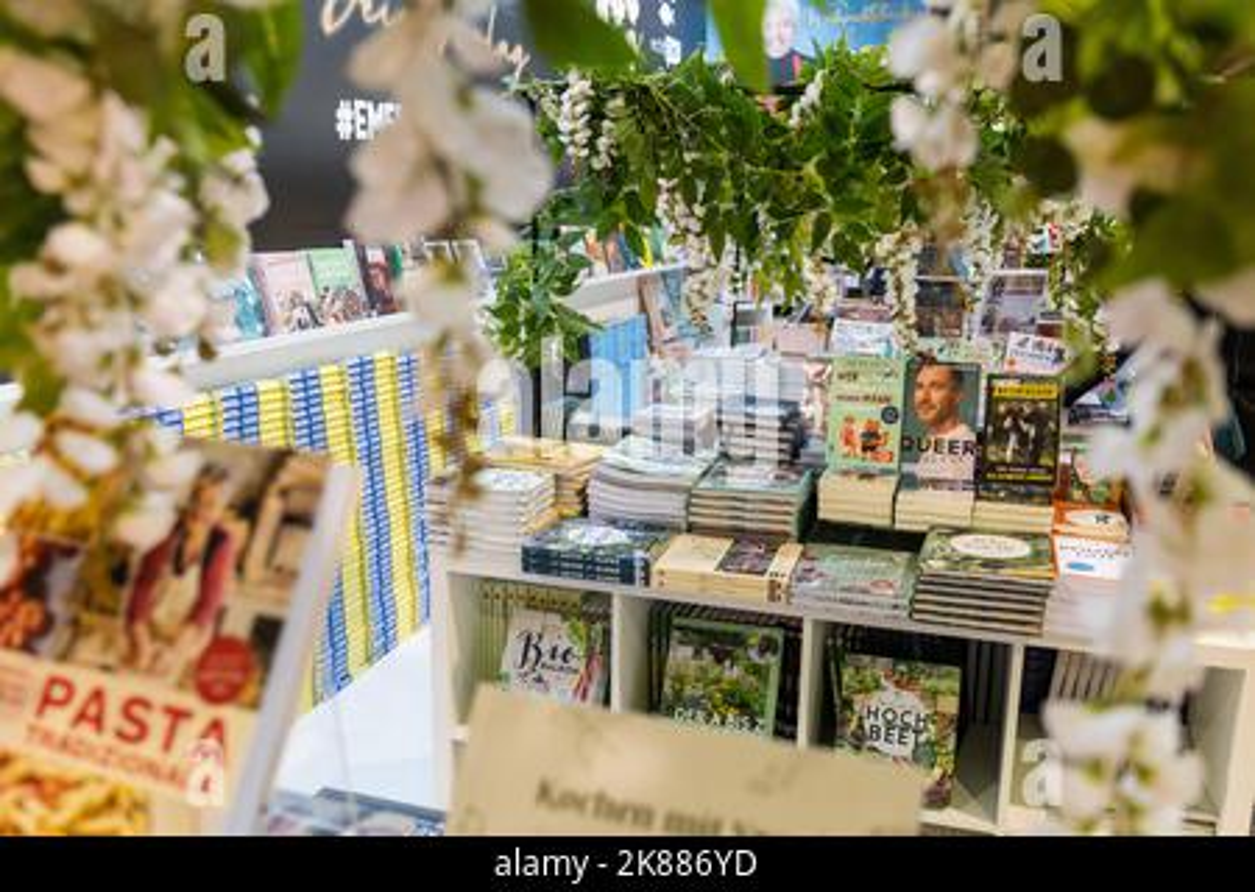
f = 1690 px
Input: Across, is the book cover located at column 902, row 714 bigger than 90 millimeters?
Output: yes
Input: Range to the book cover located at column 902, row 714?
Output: 107.1 inches
